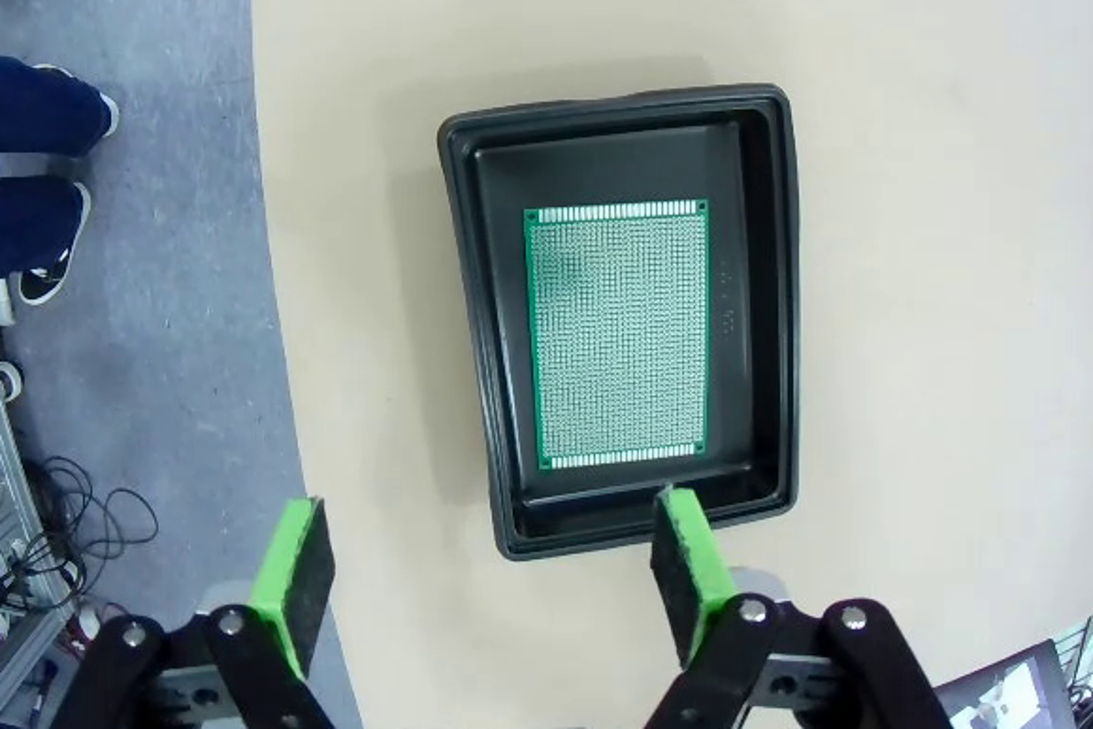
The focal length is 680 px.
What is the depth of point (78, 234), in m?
1.115
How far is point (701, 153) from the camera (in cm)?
27.3
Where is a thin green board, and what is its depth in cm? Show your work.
Position in the image: (619, 270)
Endpoints: (532, 339), (707, 329)
Size in the image = √((707 − 532)² + (339 − 329)²) = 175 px
Real size ≈ 7.8 cm
Depth = focal length × real size / size in the image = 680 × 7.8 / 175 = 30.3 cm
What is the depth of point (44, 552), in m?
1.170
